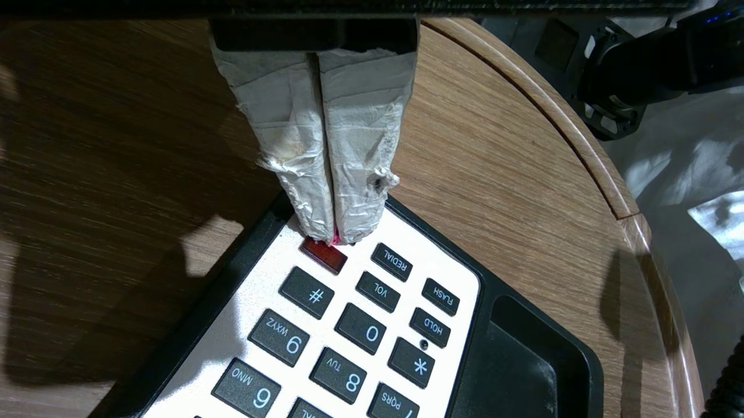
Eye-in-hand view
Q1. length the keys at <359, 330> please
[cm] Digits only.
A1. 1.4

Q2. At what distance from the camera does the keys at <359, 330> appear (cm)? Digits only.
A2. 11.1

